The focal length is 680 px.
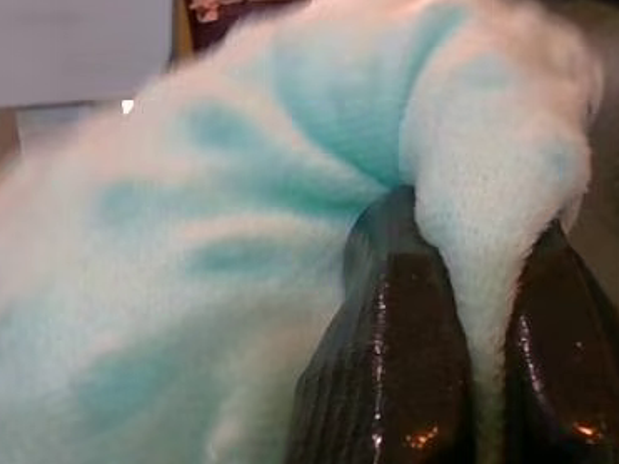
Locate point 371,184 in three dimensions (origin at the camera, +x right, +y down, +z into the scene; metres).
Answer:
(0.010, -0.007, 0.107)

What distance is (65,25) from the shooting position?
44.3cm

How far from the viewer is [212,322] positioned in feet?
0.306

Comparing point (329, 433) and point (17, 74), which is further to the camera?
point (17, 74)

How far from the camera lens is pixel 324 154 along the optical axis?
0.360 ft

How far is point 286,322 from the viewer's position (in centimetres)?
9.7

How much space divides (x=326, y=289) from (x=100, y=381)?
3.2cm

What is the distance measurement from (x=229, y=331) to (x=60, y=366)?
0.021 meters

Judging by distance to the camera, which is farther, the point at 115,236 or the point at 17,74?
the point at 17,74

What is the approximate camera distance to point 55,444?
0.088 m

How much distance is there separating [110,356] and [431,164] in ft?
0.150

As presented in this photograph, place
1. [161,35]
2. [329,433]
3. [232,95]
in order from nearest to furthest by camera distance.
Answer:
[329,433] → [232,95] → [161,35]

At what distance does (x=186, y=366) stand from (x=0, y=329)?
0.031 m

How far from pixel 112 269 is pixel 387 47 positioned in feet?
0.171

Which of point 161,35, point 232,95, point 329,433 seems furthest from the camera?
point 161,35

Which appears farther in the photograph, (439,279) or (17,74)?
(17,74)

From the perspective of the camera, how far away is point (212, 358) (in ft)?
0.298

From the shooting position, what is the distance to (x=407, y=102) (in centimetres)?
10.0

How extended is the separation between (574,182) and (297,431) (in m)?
0.041

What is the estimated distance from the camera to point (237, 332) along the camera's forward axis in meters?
0.093

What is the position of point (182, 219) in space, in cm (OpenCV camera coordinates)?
(-1.9, -0.2, 10.5)

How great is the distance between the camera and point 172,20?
1.464 feet

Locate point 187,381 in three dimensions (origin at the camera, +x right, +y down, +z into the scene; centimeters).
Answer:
(-1.5, 1.8, 8.9)
